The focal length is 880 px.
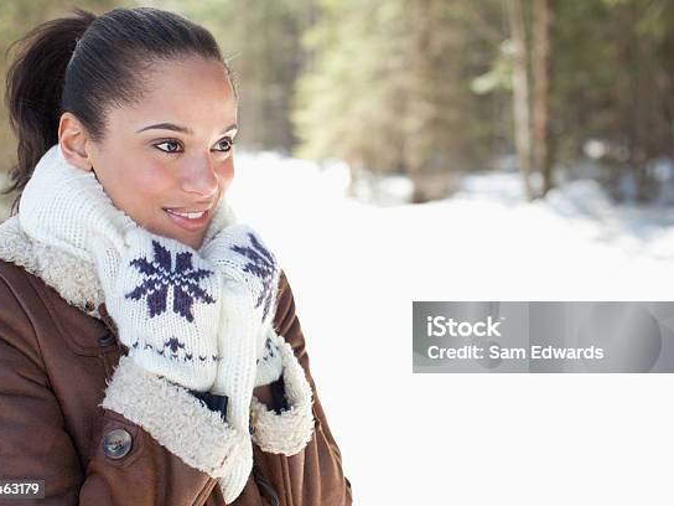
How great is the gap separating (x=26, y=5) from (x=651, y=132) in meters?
8.44

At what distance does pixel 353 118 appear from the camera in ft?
42.5

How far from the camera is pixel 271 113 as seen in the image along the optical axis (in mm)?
22312

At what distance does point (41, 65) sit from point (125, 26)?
0.71ft

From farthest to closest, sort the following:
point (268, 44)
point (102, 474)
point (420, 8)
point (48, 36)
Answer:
point (268, 44)
point (420, 8)
point (48, 36)
point (102, 474)

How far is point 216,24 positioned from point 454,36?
801 cm

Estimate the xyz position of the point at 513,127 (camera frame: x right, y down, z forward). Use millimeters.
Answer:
(2943, -2096, 14616)

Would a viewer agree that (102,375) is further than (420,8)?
No

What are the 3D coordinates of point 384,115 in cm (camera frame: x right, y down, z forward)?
(69, -199, 1274)

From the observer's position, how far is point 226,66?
48.8 inches

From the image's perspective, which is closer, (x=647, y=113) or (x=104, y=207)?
(x=104, y=207)

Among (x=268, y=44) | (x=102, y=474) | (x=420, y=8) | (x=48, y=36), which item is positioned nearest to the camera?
(x=102, y=474)

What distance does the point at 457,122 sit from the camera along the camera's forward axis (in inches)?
499

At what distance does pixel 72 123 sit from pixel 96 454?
46cm

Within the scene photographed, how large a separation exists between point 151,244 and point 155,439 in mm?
252

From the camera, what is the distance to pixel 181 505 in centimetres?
113

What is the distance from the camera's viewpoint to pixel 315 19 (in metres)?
20.2

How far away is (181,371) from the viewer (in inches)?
44.5

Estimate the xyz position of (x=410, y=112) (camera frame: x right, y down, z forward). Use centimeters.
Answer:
(107, -203, 1269)

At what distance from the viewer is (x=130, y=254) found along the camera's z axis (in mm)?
1148

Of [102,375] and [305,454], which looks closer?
[102,375]

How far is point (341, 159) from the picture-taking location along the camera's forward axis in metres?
13.4

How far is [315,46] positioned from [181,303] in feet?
51.7
